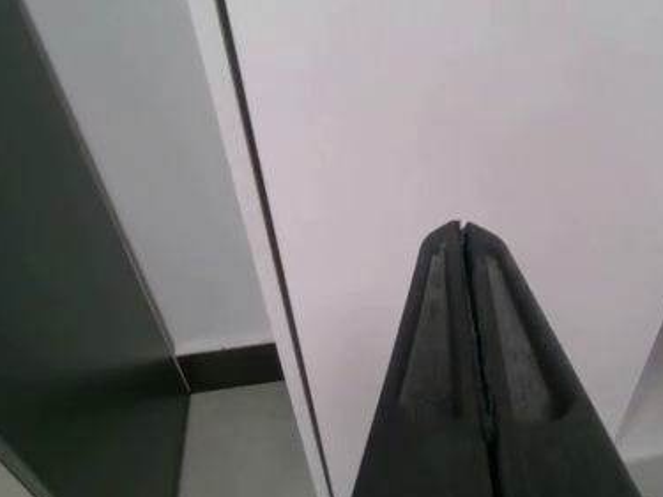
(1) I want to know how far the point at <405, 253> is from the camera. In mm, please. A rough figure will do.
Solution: 282
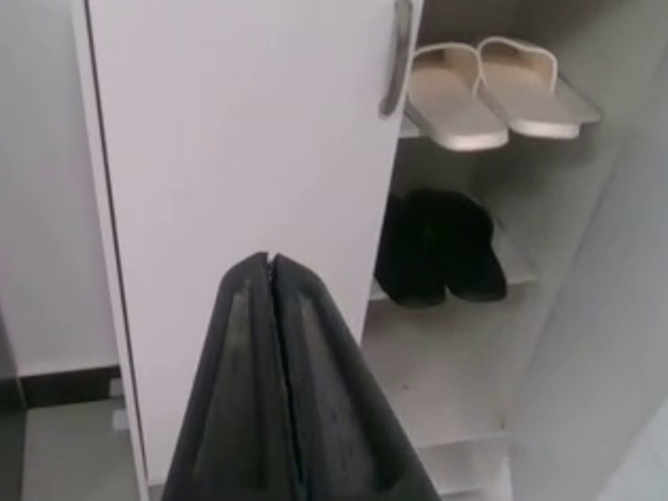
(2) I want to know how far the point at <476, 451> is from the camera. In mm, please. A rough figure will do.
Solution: 897
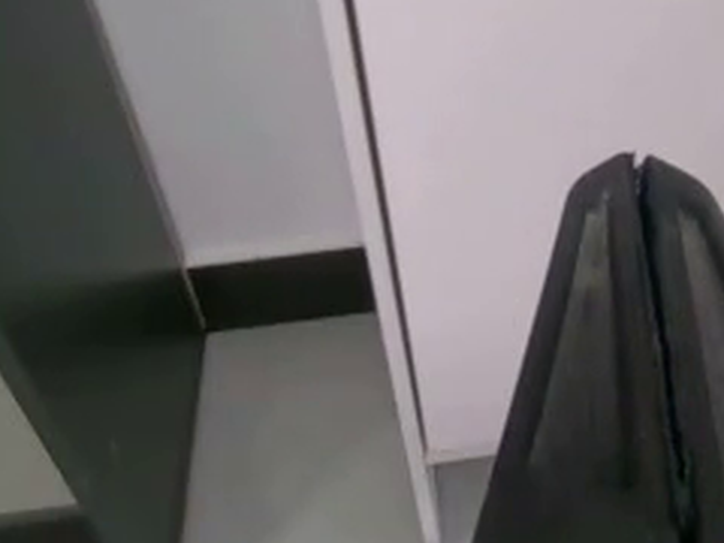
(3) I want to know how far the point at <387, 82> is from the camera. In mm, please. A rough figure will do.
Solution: 379
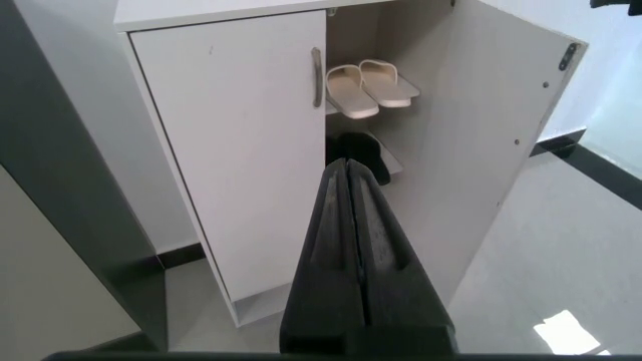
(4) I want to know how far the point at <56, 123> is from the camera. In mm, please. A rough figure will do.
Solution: 514
